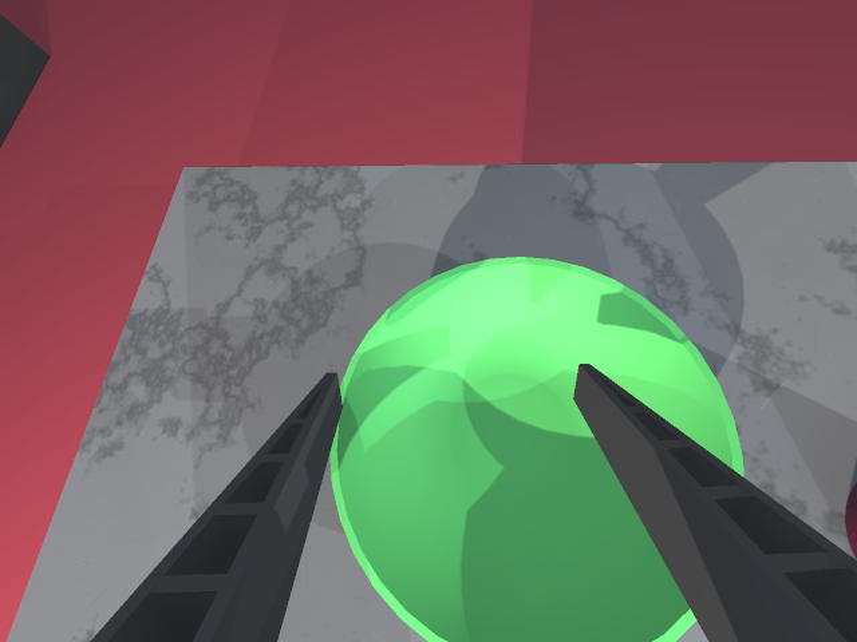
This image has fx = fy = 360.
Question: The bowl @ (513, 456) left of the gripper? Answer yes or no.
Answer: no

Question: Point (184, 423) left of the gripper? Answer yes or no.
Answer: yes

Question: Point (508, 205) left of the gripper? Answer yes or no.
Answer: no

Question: Point (477, 492) left of the gripper? Answer yes or no.
Answer: no

Question: In gripper-forward terms, how far away is the bowl @ (513, 456) from the tips in metres?
Answer: Approx. 0.015 m.

Question: What's the distance from my viewpoint to point (477, 492) in metres?
Answer: Roughly 0.159 m.

